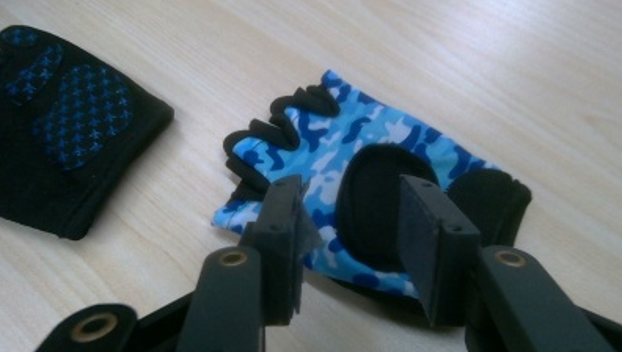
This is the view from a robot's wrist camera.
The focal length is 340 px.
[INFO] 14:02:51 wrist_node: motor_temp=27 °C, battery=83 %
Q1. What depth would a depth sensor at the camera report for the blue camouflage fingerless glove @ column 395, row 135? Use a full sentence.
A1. The camera sees the blue camouflage fingerless glove @ column 395, row 135 at a depth of 149 millimeters.

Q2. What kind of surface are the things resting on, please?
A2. A light wood-grain surface

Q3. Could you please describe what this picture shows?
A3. A dark robotic gripper is positioned over a blue camouflage fingerless glove on a light wood-grain surface, with a black glove with blue patterned patches partly visible at the left.

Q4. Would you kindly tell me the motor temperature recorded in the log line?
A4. The recorded motor temperature is 27 °C.

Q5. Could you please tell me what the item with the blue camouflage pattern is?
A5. It is a fingerless glove.

